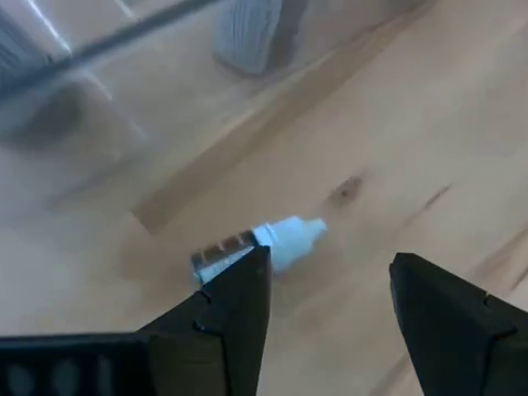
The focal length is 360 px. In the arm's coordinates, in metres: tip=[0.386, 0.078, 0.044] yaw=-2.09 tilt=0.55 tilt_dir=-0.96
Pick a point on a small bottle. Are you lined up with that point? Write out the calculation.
Small bottle: at (288, 235)
Going straight down, the gripper lands at: (306, 261)
Offset right in the image ≈ -0.008 m
Offset up in the image ≈ 0.010 m
Image right, in the arm's axes = (cos(yaw), sin(yaw)) = (cos(-2.09), sin(-2.09)) = (-0.496, -0.868)
Image up, in the arm's axes = (-sin(yaw), cos(yaw)) = (0.868, -0.496)
Move = offset right × image right + offset up × image up = -0.008 × (-0.496, -0.868) + 0.010 × (0.868, -0.496) = (0.013, 0.002) m
Goal = tip + move = (0.386, 0.078) + (0.013, 0.002) = (0.399, 0.080) m
Distance to move = √(0.013² + 0.002²) = 0.013 m
Lined up (within 0.02 m)? 0.013 < 0.02, so yes
